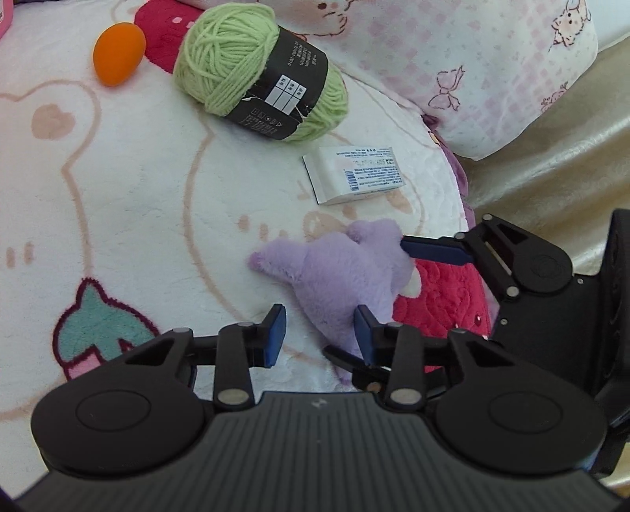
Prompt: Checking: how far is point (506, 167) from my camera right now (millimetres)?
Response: About 545 millimetres.

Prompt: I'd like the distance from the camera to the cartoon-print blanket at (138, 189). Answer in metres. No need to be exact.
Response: It's roughly 0.14 metres from the lens.

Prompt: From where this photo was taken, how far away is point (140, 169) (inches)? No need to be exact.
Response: Its depth is about 6 inches.

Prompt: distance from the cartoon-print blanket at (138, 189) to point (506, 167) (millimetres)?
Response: About 674 millimetres, straight-line.

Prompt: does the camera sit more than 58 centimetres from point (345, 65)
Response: no

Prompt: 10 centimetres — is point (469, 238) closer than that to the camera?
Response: no

